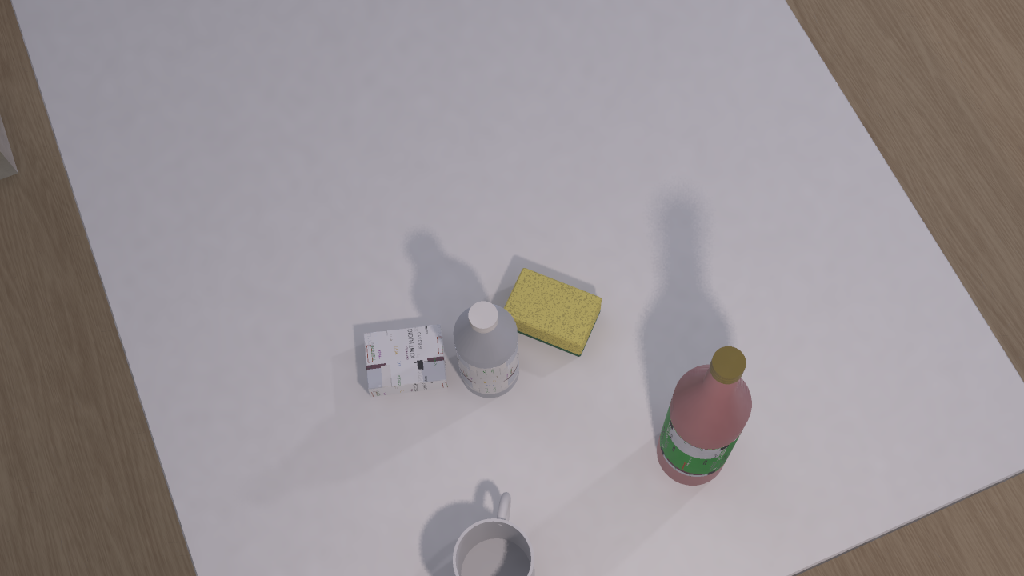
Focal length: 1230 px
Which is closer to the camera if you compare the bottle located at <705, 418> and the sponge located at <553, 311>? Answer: bottle
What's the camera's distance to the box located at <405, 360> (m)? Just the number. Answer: 1.38
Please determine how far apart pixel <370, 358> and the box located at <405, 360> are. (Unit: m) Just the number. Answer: 0.04
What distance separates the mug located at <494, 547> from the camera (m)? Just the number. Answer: 1.32
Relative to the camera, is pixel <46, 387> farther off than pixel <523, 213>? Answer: Yes.
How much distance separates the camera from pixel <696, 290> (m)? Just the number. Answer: 1.44
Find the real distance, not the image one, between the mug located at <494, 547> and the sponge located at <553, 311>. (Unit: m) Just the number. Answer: 0.27
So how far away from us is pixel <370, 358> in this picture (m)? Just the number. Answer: 1.38
